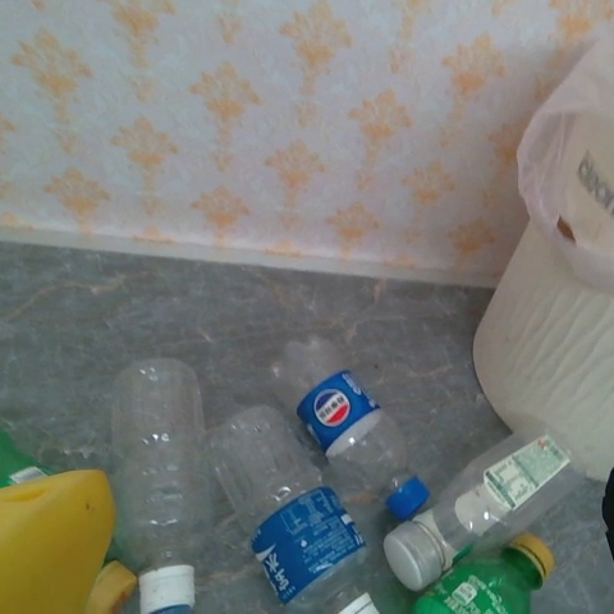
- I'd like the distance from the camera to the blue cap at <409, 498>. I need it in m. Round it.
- around 0.36 metres
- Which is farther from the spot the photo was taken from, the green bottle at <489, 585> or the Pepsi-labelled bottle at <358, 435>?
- the Pepsi-labelled bottle
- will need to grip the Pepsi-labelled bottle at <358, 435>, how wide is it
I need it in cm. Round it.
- around 5 centimetres
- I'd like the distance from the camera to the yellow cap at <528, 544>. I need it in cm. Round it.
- around 35 centimetres
